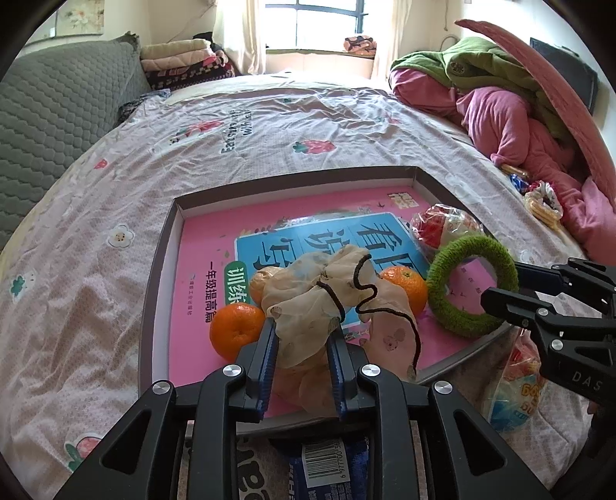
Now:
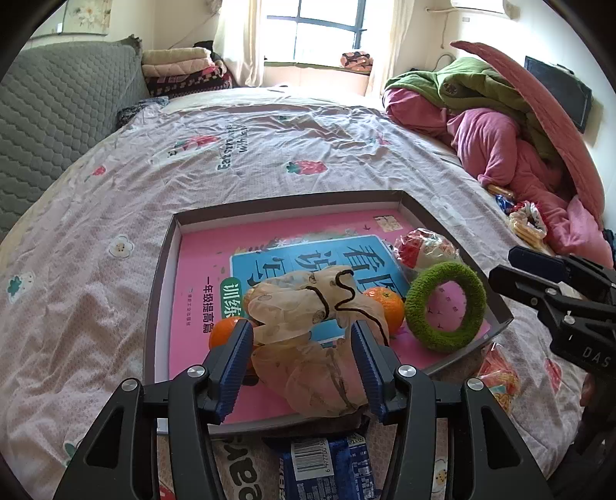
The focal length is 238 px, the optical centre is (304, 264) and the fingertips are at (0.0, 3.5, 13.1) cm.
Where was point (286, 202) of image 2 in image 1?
[293, 180]
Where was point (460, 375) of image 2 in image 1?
[486, 363]
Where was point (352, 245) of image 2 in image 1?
[366, 223]
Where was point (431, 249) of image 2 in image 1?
[455, 226]
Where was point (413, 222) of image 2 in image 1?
[429, 199]
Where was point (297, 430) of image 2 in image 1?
[308, 430]
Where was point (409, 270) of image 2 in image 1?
[432, 250]
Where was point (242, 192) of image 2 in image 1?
[247, 173]
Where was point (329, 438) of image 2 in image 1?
[345, 440]
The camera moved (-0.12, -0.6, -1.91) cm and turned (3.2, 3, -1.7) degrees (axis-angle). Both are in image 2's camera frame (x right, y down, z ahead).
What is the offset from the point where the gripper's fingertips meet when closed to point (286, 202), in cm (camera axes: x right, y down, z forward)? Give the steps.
In image 1: (293, 180)
Lens distortion: small
Corrected for the turn = (293, 180) rotated by (-3.2, -3, 1.7) degrees = (283, 194)
Parallax in y = 194 − 202 = -8 px, too small to triangulate
Depth by eye ≈ 27.4 cm
Right of the camera ≈ -2.1 cm
Down from the camera ≈ -7.3 cm
From the fingertips = (right, down, depth) − fingertips = (-2.1, -7.3, 27.4) − (0.0, 3.5, 13.1) = (-2.1, -10.8, 14.3) cm
Would the fingertips close on that exact spot? no
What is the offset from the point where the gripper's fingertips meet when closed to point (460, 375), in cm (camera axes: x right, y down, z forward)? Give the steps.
In image 1: (486, 363)
Lens distortion: too large to triangulate
Depth by eye ≈ 15.5 cm
Right of the camera ≈ 13.4 cm
Down from the camera ≈ 9.5 cm
From the fingertips = (right, down, depth) − fingertips = (13.4, 9.5, 15.5) − (0.0, 3.5, 13.1) = (13.4, 6.0, 2.4) cm
Would the fingertips close on that exact spot? no
